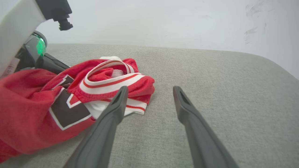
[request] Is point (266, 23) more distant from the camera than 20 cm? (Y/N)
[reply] Y.
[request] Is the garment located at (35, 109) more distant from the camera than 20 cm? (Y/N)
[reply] N.
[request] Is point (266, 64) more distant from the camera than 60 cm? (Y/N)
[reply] N.
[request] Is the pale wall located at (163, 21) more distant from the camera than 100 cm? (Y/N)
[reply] N.
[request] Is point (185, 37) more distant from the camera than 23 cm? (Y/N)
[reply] Y.
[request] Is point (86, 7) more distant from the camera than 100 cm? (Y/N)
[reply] N.
